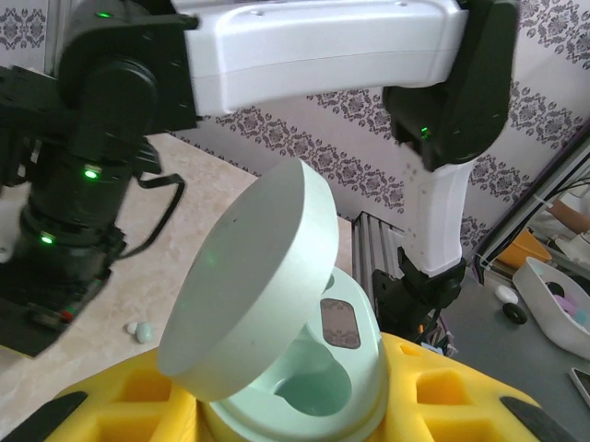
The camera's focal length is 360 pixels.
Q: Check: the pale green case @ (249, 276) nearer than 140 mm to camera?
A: Yes
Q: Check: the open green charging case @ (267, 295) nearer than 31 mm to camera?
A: No
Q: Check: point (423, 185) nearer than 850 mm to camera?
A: Yes
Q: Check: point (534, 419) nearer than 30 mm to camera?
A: No
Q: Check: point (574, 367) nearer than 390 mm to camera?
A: No
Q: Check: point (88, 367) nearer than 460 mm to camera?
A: Yes
